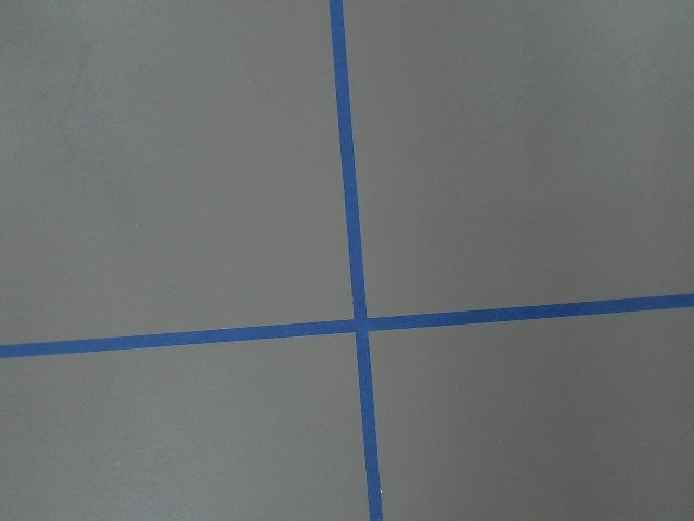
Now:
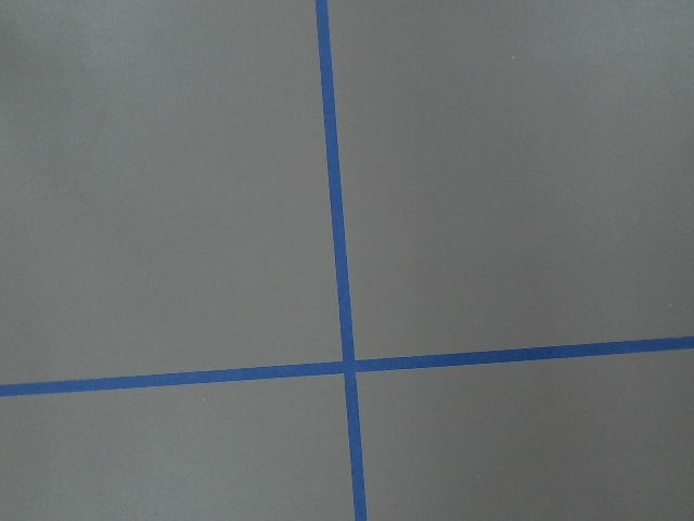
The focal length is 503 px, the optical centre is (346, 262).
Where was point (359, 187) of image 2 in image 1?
[372, 129]
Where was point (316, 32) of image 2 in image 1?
out of view
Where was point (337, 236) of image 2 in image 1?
[348, 183]
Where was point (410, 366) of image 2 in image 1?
[427, 324]
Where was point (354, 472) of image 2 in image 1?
[366, 438]
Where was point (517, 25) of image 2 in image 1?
out of view
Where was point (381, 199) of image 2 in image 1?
[396, 142]
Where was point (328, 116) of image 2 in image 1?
[337, 51]
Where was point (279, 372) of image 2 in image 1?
[285, 331]
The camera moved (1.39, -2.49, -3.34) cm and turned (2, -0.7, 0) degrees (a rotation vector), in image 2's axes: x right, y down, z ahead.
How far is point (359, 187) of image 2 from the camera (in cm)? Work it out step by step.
In image 1: (372, 129)
Lens distortion: small
Corrected for the turn = (372, 129) rotated by (-2, 0.7, 0) degrees = (378, 148)
Parallax in y = 148 − 187 = -39 px
Pixels from centre = 148 − 262 = -114 px
Depth = (focal length × move down − pixels from centre × move ahead) ÷ parallax = (503 × (-2.49) − (-114) × (-3.34)) ÷ (-39) = (-1252.47 − 380.76) ÷ (-39) = -1633.23 ÷ (-39) = 41.9 cm
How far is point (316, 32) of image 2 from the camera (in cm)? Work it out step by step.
In image 1: out of view, so can't triangulate
Estimated depth ≈ 42.2 cm
